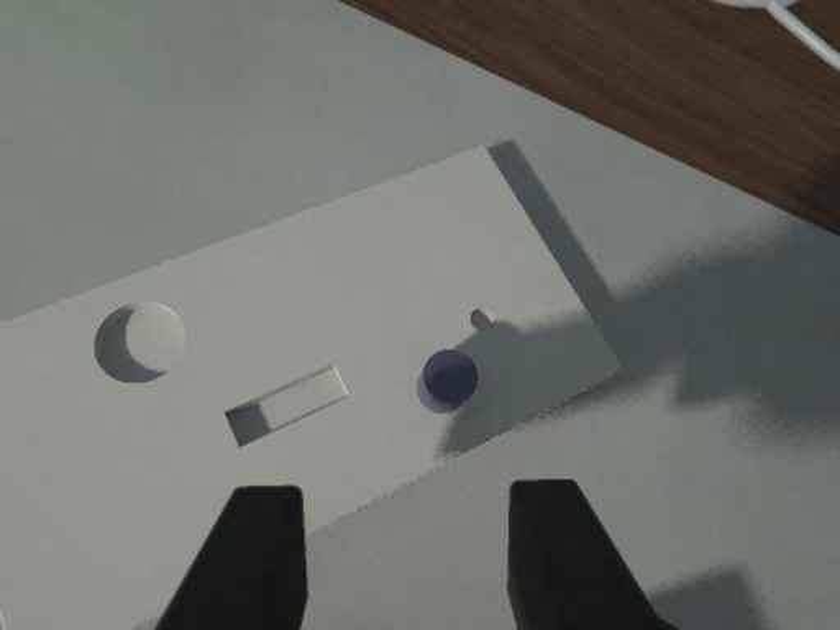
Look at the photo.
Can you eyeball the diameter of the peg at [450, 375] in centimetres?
1.2
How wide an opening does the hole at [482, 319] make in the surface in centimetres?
0.6
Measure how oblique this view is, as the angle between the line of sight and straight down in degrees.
22
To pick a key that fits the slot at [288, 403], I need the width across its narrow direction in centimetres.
0.9
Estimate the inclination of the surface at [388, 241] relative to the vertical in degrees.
90
